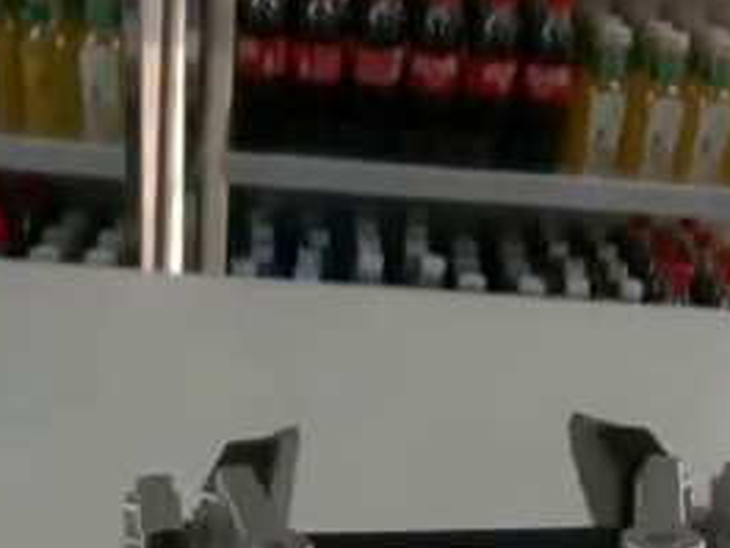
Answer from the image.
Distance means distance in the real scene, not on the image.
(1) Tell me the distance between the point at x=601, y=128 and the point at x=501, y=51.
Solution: 162 millimetres
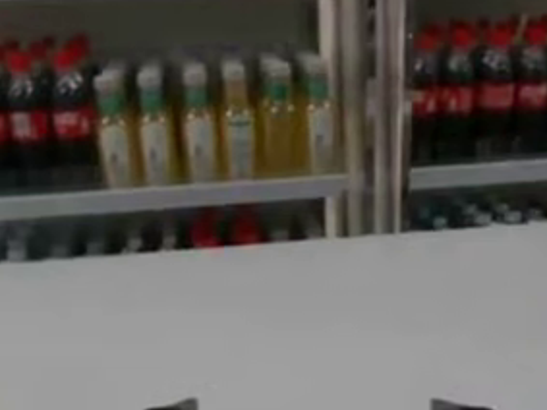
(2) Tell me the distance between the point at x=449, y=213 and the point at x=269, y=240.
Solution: 406 millimetres
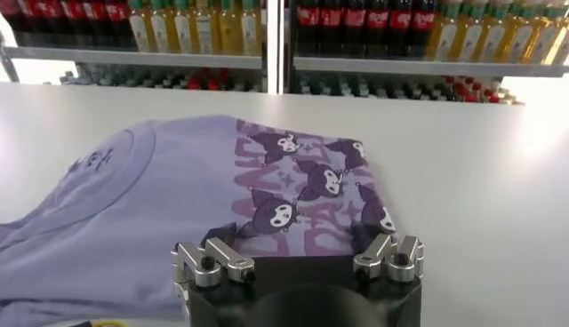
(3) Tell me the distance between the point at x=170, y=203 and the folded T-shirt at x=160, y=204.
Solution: 8 millimetres
